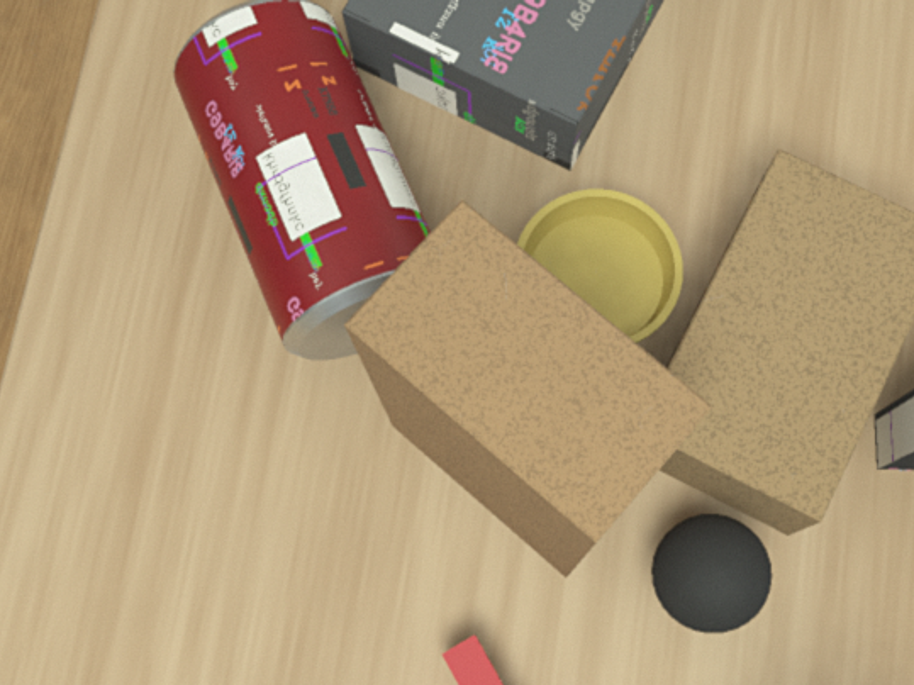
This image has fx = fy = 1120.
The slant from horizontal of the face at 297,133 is 3°.
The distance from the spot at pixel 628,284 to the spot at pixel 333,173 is 126 millimeters.
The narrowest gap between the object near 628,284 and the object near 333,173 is 26 millimeters.
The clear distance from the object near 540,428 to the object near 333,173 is 12 millimeters.
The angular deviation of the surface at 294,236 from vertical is 66°.
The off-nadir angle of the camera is 16°.
